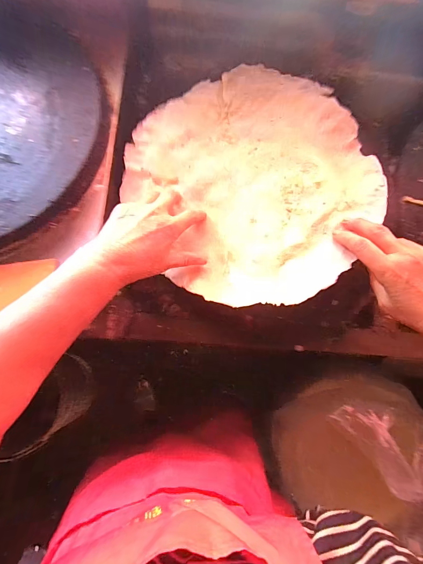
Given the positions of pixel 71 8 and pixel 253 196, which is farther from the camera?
pixel 71 8

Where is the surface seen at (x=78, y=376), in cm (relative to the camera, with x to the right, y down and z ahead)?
(-45.7, 32.6, 104.4)

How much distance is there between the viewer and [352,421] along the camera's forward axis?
0.470 m

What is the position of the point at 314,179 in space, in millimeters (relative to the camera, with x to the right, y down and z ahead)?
(139, -139, 411)

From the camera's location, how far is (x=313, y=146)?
43.0 centimetres

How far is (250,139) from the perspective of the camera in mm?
440

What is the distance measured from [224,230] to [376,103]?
1.365 ft

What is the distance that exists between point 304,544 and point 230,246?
312 mm

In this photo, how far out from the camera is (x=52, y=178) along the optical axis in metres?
0.393

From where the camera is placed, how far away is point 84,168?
40.3 cm

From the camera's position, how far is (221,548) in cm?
22.0

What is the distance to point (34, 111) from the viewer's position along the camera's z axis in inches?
16.36

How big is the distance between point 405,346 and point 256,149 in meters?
0.374

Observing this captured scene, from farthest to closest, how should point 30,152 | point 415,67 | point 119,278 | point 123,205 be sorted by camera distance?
point 415,67
point 30,152
point 123,205
point 119,278

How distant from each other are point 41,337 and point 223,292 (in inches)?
7.85

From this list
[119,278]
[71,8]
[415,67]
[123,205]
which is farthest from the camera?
[415,67]

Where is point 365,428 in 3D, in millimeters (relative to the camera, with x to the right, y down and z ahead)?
(235, 223, 462)

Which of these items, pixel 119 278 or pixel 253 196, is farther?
pixel 253 196

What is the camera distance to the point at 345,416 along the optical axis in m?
0.470

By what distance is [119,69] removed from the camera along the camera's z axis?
474 mm

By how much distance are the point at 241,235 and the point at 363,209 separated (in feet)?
0.528

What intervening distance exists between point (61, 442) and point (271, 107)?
1132mm
